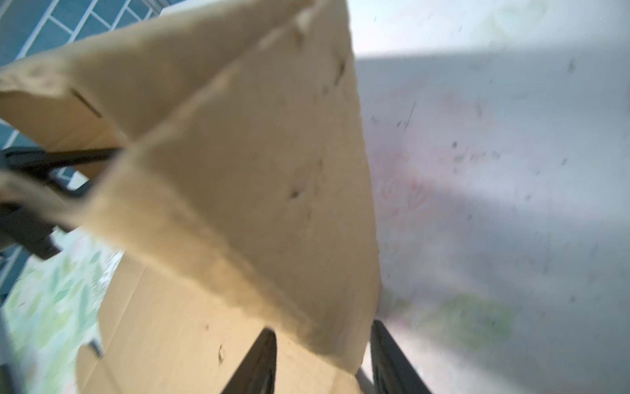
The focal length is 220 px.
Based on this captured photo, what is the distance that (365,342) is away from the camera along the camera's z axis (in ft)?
0.489

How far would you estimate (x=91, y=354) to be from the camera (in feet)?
0.924

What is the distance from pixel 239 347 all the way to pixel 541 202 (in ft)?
0.819

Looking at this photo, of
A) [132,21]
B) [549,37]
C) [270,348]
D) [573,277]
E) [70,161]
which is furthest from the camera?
[132,21]

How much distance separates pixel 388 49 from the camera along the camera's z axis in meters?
0.227

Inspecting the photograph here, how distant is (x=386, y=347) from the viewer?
77mm

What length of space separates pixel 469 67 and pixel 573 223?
13.3 centimetres

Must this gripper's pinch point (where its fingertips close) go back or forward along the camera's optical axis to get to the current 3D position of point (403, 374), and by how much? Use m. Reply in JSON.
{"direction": "back", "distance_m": 0.028}

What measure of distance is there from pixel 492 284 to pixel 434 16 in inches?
9.07

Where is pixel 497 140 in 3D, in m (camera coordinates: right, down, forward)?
(0.129, -0.045, 0.162)

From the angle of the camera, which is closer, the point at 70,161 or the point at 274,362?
the point at 274,362

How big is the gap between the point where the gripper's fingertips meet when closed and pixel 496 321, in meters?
0.114

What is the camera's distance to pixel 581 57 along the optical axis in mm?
156

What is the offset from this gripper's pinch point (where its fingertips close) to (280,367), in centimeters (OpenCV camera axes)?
(-3.0, 6.8, 8.0)

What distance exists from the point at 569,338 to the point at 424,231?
3.46 inches

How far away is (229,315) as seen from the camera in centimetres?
20.9

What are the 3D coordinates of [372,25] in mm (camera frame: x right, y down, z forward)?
(57, -188, 247)

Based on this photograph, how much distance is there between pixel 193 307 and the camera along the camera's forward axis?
232 mm

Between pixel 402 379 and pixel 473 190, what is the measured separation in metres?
0.140

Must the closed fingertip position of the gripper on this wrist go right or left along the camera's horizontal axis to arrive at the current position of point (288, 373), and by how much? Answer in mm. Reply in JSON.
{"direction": "left", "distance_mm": 24}

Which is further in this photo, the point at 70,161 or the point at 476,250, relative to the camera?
the point at 70,161

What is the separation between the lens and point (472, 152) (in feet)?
0.546

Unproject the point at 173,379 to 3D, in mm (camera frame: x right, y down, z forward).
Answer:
(-144, 158, 216)

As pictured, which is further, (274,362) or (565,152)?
(565,152)

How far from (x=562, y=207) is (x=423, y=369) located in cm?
12.8

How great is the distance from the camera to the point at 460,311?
141 millimetres

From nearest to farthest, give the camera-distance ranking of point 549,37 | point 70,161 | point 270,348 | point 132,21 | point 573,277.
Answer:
1. point 270,348
2. point 573,277
3. point 549,37
4. point 70,161
5. point 132,21
